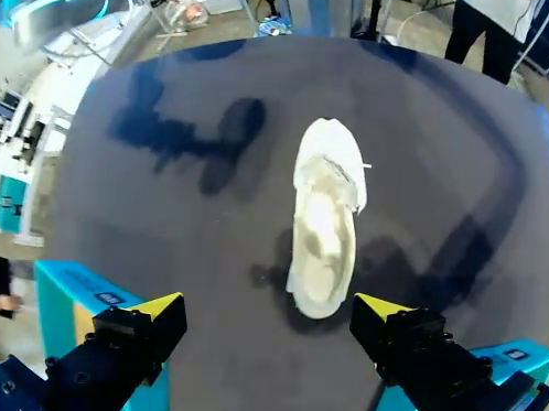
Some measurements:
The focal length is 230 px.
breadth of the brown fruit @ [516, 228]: Brown fruit not found.
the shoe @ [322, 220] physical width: 6.9 cm.
